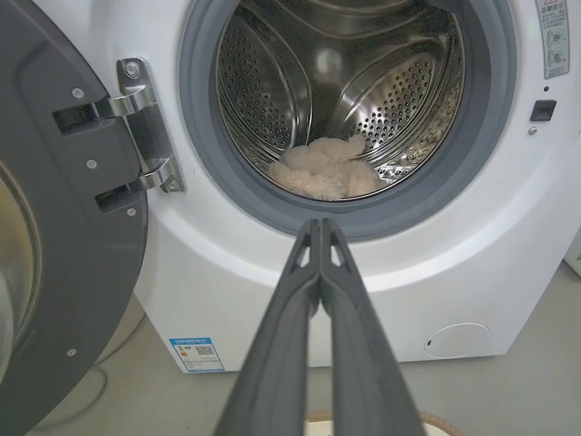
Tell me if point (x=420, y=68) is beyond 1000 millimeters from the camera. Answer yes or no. no
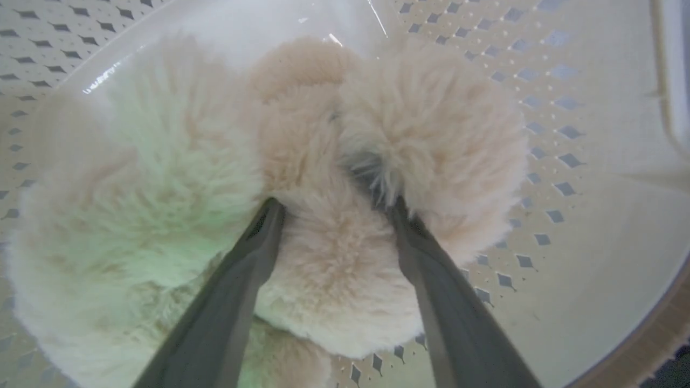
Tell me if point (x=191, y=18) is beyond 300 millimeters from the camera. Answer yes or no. no
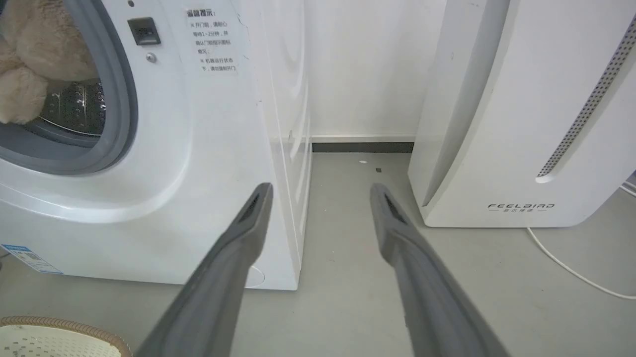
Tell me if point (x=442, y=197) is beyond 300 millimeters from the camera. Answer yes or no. yes
